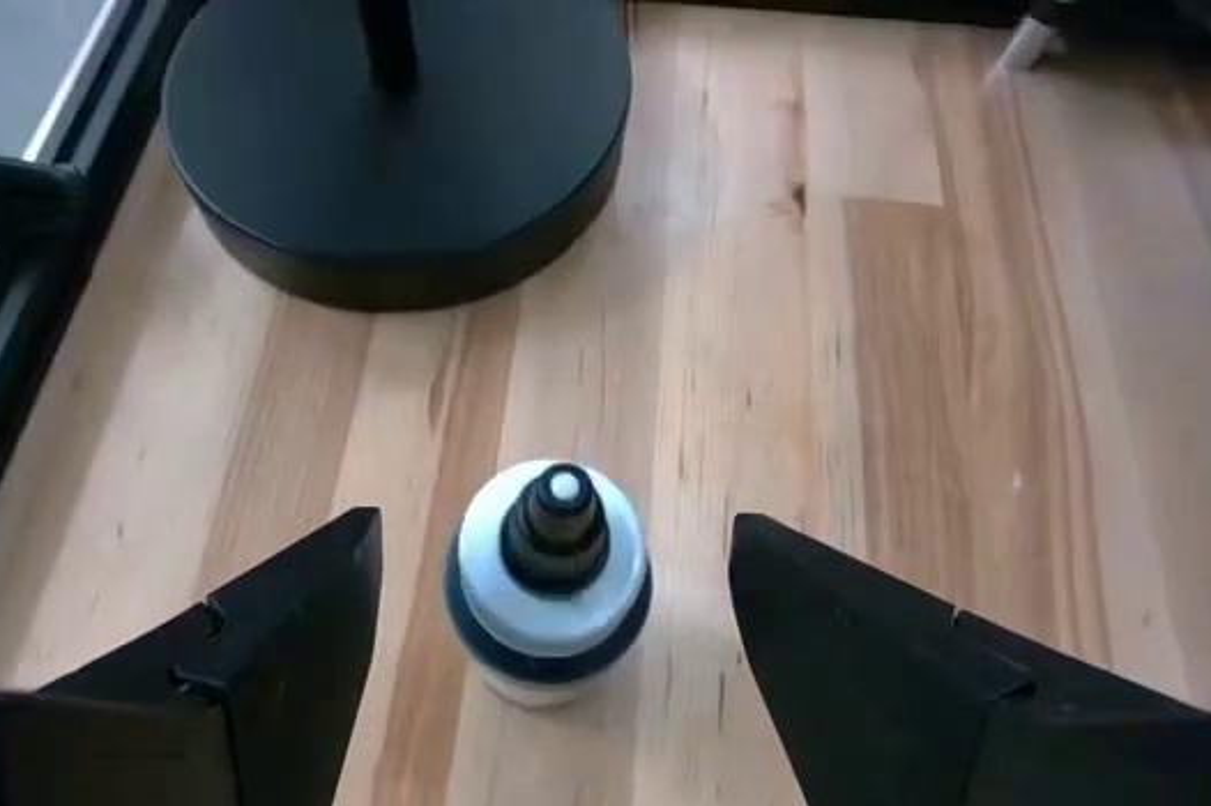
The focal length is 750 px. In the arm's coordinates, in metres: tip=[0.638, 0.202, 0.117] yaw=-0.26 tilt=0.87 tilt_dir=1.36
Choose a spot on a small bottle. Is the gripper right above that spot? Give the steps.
Small bottle: pixel (567, 602)
Going straight down, the gripper lands at: (570, 597)
Offset right in the image ≈ 0.000 m
Offset up in the image ≈ -0.001 m
Image right, in the arm's axes = (cos(yaw), sin(yaw)) = (cos(-0.26), sin(-0.26)) = (0.966, -0.257)
Image up, in the arm's axes = (-sin(yaw), cos(yaw)) = (0.257, 0.966)
Move = offset right × image right + offset up × image up = 0.000 × (0.966, -0.257) + (-0.001) × (0.257, 0.966) = (0.000, -0.001) m
Target = tip + move = (0.638, 0.202) + (0.000, -0.001) = (0.638, 0.201) m
Length of the move = √(0.000² + (-0.001)²) = 0.001 m
Lined up (within 0.02 m)? 0.001 < 0.02, so yes
